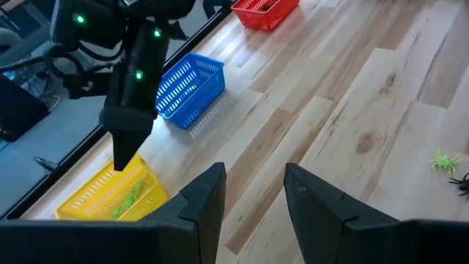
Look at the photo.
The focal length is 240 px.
1. For a person standing where the camera is and facing the same way, which hand, left or right, is nearer to the green spider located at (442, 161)?
right
2. From the camera's view, if the gripper moved a little leftward, would the space between it and the green spider get smaller or larger?
larger
